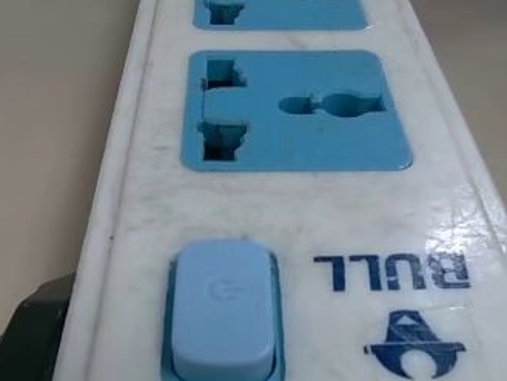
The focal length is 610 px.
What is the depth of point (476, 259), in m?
0.072
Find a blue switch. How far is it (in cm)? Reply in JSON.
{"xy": [222, 344], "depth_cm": 6.1}
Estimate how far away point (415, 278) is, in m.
0.070
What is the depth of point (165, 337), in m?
0.065
